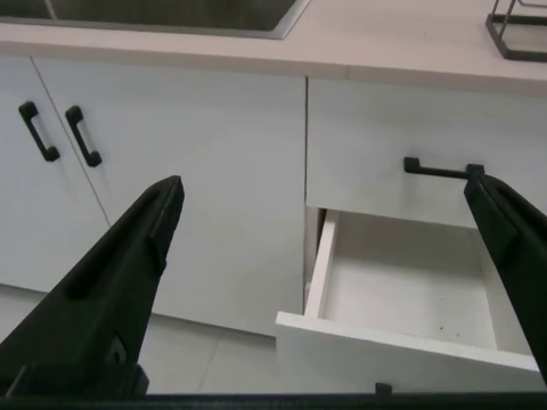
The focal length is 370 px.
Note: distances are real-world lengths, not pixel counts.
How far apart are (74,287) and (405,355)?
1.347 feet

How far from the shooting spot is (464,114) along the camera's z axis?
0.429 m

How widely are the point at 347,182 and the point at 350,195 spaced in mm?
23

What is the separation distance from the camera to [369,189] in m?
0.532

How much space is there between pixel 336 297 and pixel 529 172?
0.361 metres

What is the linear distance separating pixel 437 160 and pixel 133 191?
1.611ft

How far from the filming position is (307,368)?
1.526ft

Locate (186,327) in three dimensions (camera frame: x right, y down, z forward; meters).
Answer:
(-0.228, 0.324, 0.994)

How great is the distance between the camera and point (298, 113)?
48.3 cm

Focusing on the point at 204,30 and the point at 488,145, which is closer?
the point at 488,145

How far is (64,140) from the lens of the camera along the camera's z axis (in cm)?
62.3

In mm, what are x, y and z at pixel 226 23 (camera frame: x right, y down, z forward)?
(-103, -400, 832)

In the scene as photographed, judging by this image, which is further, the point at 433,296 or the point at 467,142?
the point at 433,296

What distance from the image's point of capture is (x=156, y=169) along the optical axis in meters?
0.610

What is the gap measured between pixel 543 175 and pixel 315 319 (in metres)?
0.345

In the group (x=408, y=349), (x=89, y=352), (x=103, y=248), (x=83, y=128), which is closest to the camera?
(x=89, y=352)

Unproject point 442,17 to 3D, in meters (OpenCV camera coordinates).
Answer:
(0.261, -0.290, 0.557)

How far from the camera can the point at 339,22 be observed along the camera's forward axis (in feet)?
1.794

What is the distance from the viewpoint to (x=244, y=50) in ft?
1.490

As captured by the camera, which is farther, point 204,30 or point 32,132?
point 32,132

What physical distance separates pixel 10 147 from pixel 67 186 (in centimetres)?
10.6

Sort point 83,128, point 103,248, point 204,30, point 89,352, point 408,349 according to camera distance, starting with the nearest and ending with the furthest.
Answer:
point 89,352 < point 103,248 < point 408,349 < point 204,30 < point 83,128

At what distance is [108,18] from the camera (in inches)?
35.67
